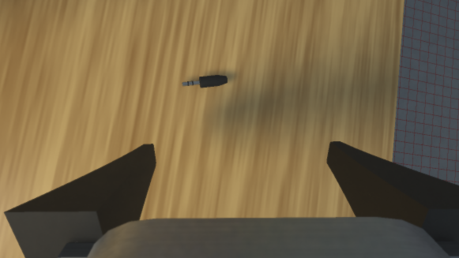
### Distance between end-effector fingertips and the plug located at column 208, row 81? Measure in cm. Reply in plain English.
The plug located at column 208, row 81 is 6.3 cm away.

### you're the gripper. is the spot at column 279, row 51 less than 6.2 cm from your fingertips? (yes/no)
no

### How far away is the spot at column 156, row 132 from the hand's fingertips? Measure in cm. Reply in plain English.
7.1 cm in a straight line.

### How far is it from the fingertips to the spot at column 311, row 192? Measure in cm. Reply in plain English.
Estimated at 9.9 cm.

